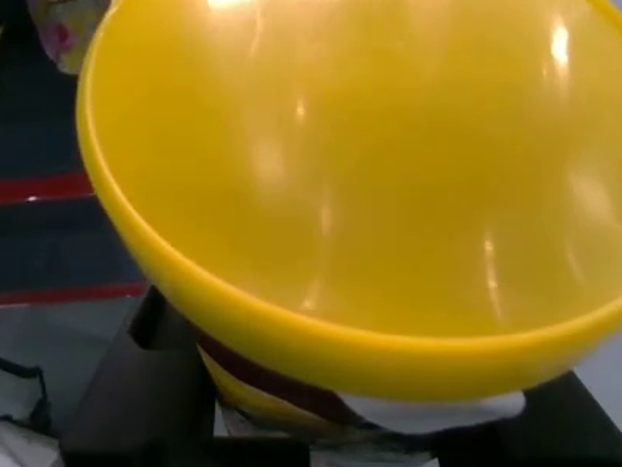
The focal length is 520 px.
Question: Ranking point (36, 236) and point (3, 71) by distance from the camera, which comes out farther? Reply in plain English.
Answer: Seen from the camera, of point (36, 236) and point (3, 71) the further one is point (36, 236).

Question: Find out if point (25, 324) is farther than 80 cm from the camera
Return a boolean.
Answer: true

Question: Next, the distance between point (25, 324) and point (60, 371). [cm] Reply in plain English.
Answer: As the crow flies, point (25, 324) to point (60, 371) is 13.8 cm.

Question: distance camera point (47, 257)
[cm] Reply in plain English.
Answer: The camera is separated from point (47, 257) by 106.1 cm.

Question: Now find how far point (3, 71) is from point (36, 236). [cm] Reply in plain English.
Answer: Point (36, 236) and point (3, 71) sit about 42.1 cm from each other.

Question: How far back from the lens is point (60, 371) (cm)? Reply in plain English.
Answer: The z-distance from the camera to point (60, 371) is 111.9 cm.

